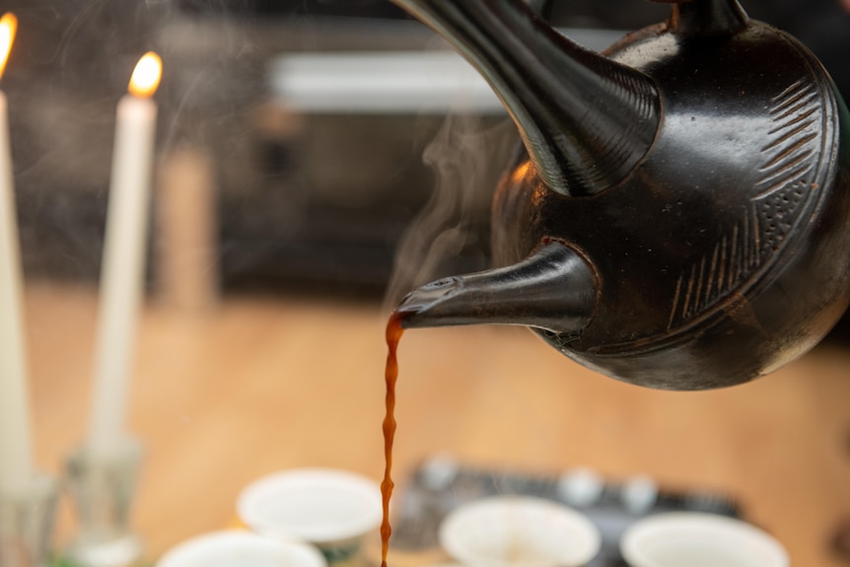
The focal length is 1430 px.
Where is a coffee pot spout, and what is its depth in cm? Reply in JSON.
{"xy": [511, 295], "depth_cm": 45.6}
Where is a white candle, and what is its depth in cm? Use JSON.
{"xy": [123, 257], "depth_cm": 70.5}
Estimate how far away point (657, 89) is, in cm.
47.8
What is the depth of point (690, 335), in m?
0.474
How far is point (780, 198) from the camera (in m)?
0.469
